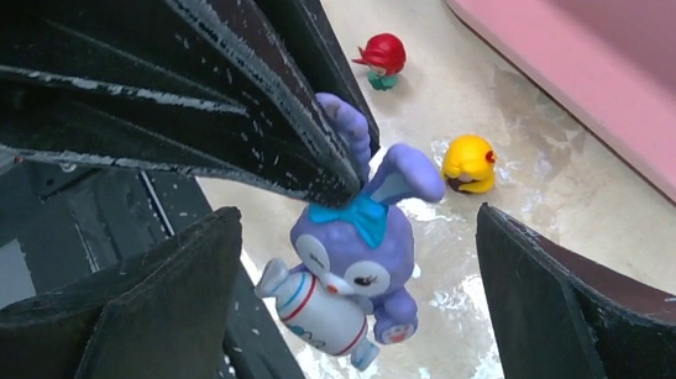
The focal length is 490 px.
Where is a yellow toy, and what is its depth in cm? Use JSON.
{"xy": [470, 157], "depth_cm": 33.5}
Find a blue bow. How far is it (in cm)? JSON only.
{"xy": [363, 212], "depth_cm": 12.0}
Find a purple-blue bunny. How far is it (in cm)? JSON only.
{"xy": [357, 246], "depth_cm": 12.4}
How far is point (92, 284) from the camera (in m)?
0.085
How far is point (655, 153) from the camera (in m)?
0.347
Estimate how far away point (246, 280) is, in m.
0.376
